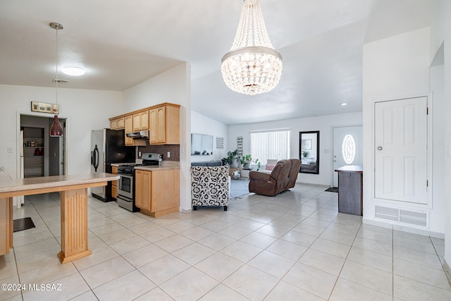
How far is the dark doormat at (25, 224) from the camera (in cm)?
340.0
